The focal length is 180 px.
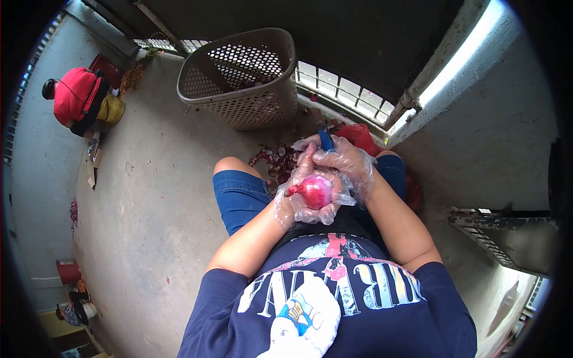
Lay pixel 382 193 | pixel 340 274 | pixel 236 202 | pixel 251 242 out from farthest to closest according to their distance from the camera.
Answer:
1. pixel 236 202
2. pixel 251 242
3. pixel 382 193
4. pixel 340 274

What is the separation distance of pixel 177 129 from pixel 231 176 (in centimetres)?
84.8

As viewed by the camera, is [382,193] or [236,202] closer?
[382,193]

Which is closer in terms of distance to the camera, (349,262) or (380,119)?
(349,262)

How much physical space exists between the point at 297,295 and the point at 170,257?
110.3cm

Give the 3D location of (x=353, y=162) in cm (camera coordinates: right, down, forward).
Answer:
(10.7, -2.9, 26.8)

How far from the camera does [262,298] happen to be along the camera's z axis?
18.7 cm

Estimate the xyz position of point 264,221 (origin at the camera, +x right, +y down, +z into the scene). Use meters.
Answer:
(-0.035, 0.069, 0.316)

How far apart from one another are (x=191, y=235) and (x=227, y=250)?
769 mm

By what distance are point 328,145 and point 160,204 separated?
3.642ft

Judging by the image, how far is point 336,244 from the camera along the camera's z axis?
288mm

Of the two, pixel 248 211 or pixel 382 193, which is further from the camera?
pixel 248 211

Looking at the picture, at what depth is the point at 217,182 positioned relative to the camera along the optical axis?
452mm

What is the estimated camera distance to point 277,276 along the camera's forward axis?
0.219 m

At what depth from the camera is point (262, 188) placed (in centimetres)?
47.9

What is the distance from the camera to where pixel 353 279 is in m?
0.198

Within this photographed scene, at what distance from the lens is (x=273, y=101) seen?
1.946ft

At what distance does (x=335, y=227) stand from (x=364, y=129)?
474 mm

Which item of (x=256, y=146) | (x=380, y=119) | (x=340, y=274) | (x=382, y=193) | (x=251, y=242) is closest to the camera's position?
(x=340, y=274)

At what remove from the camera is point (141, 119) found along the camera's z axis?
1.067m

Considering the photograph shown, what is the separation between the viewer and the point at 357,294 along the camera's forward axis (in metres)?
0.173

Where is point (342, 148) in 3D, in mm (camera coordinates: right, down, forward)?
(92, -53, 275)

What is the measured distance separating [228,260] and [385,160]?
45.6 cm
